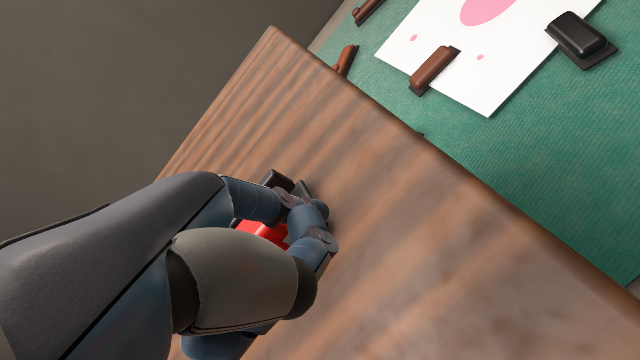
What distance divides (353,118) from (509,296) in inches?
8.59

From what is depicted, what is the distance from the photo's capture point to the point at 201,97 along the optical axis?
218.1 cm

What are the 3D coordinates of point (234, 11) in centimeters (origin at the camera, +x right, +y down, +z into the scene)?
(-48.5, -95.7, 199.1)

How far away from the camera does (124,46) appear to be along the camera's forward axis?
1.895 m

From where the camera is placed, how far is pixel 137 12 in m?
1.835

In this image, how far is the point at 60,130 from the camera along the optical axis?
200.4 cm

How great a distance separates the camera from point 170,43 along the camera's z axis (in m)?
1.964

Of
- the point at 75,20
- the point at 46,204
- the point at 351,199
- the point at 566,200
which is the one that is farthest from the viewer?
the point at 46,204

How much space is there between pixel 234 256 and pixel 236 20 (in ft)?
7.220

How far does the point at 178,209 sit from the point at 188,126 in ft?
7.655

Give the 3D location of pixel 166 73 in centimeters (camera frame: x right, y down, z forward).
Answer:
(-89.3, -61.9, 203.9)

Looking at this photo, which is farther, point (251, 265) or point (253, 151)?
point (253, 151)

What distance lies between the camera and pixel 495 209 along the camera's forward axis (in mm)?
214

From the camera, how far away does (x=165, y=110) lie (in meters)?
2.147

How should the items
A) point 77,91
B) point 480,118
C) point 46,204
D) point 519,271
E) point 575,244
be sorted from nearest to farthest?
point 519,271, point 575,244, point 480,118, point 77,91, point 46,204

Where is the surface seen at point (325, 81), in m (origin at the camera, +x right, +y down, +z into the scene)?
(0.007, -0.120, 0.425)

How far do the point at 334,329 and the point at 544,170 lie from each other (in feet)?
2.837

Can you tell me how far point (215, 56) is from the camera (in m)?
2.083

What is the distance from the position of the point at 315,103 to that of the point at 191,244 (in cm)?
35.8

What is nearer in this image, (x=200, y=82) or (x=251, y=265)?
(x=251, y=265)

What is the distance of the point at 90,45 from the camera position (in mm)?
1840

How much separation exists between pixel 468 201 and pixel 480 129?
95.9 centimetres

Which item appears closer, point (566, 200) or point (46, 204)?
point (566, 200)
